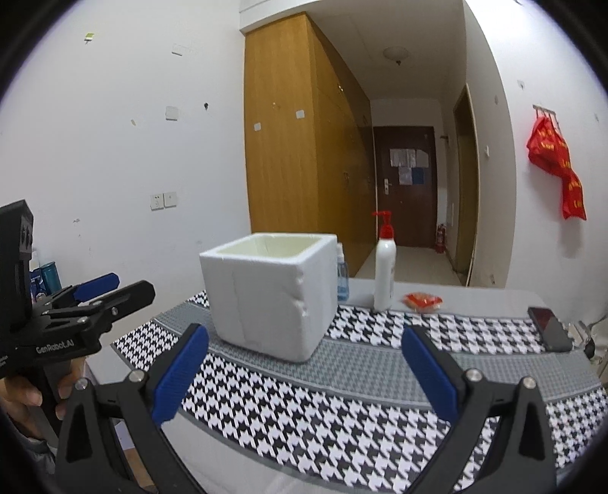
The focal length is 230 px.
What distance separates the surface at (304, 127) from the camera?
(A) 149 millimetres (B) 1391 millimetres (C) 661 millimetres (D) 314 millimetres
(B) 1391 millimetres
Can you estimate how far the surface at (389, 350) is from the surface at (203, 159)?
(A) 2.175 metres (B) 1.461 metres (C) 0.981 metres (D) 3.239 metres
(B) 1.461 metres
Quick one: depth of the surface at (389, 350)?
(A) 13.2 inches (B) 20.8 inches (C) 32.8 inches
(A) 13.2 inches
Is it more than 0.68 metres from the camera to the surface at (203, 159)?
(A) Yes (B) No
(A) Yes
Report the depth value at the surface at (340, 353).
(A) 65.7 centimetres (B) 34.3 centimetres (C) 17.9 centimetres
(B) 34.3 centimetres
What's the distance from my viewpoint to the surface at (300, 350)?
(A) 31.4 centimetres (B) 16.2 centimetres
(A) 31.4 centimetres
